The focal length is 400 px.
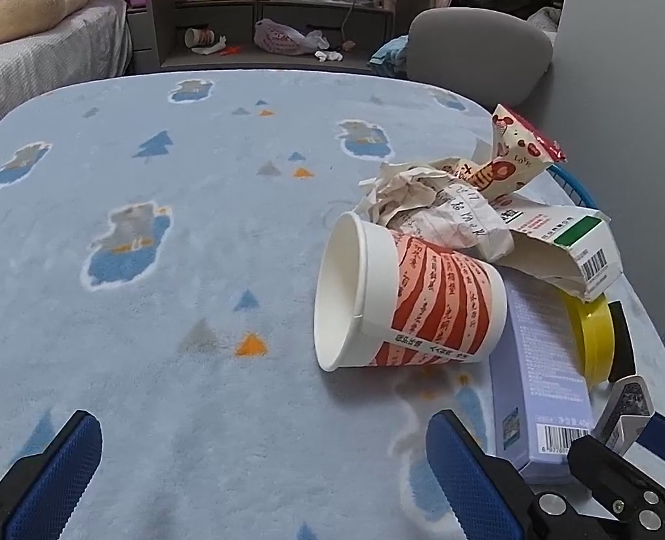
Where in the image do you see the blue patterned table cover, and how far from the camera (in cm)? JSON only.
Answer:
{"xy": [131, 326], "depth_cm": 19.3}

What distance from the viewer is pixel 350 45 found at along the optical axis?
1203mm

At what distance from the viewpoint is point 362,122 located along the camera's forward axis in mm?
416

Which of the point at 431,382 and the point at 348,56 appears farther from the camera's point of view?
the point at 348,56

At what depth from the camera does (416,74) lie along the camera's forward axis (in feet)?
2.676

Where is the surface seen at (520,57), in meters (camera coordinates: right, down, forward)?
(0.426, -0.466, 0.727)

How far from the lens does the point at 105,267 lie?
220 millimetres

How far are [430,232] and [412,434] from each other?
0.101 meters

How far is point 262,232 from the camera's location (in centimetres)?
26.1

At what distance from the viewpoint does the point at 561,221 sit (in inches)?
7.29

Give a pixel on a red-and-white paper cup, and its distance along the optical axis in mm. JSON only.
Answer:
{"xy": [420, 306], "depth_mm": 161}

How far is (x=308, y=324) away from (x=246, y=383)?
0.157 ft

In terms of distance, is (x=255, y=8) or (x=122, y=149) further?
(x=255, y=8)

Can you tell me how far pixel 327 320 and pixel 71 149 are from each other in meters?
0.315

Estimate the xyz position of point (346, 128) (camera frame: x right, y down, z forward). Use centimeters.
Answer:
(1.8, -14.6, 39.9)

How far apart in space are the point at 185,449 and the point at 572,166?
93.0 cm

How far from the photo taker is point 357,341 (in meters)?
0.157

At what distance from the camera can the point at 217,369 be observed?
0.183 metres

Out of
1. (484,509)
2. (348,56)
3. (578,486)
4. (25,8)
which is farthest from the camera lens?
(348,56)
